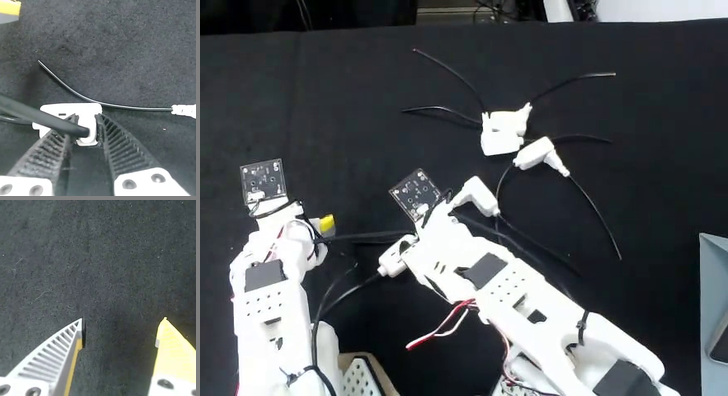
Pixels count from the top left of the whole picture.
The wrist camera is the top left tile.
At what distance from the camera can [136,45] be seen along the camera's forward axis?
0.172 metres

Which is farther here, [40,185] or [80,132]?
[80,132]

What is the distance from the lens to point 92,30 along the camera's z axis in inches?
6.95

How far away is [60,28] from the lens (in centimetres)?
17.9

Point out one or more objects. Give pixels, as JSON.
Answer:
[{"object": "thin black tail wire", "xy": [107, 105]}, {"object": "thick black cord", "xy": [25, 112]}]

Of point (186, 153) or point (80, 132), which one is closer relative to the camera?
point (80, 132)

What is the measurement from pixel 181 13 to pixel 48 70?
13.7 centimetres

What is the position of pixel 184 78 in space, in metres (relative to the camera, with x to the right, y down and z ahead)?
(0.076, -0.017, 0.164)

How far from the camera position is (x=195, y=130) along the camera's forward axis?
156 millimetres

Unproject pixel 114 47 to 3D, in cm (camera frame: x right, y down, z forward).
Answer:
(1.5, -4.8, 17.3)

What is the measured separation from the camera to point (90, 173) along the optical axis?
6.07 inches

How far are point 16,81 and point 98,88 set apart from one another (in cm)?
7.6

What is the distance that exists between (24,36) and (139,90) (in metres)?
0.120

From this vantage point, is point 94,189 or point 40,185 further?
point 94,189

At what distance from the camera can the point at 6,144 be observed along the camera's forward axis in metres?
0.162

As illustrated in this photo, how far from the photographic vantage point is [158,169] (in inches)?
3.22

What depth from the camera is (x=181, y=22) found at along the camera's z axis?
0.567ft
